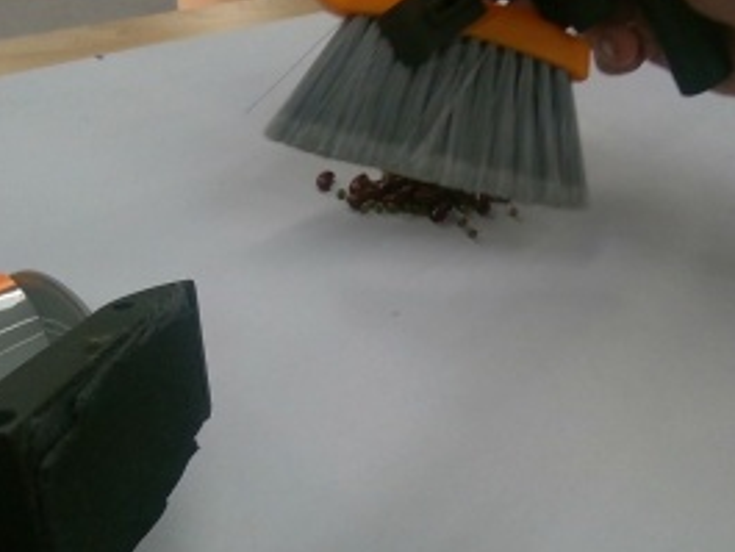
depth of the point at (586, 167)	365 millimetres.
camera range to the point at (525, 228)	308 millimetres.
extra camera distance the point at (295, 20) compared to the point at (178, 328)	425 millimetres.
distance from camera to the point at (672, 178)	366 millimetres.
